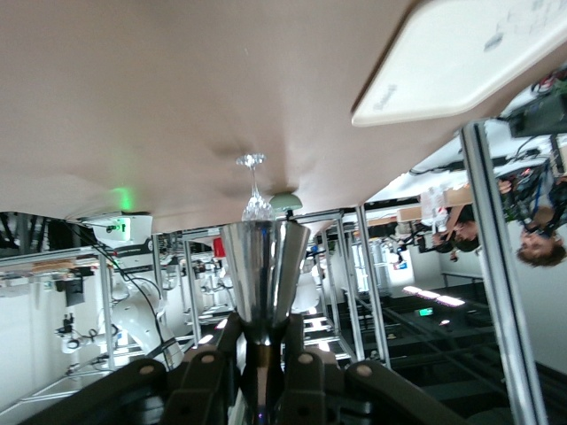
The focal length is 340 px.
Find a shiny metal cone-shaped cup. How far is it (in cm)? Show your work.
Position in the image: (264, 250)
Edge pixels: (265, 221), (265, 344)
Span in the image = 344 - 221 = 123 px
Real span ≈ 5.1 cm
Depth = focal length × real span / span in the image = 340 × 5.1 / 123 = 14.1 cm
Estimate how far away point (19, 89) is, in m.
0.38
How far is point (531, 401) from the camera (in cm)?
61.9
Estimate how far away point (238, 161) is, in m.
0.76
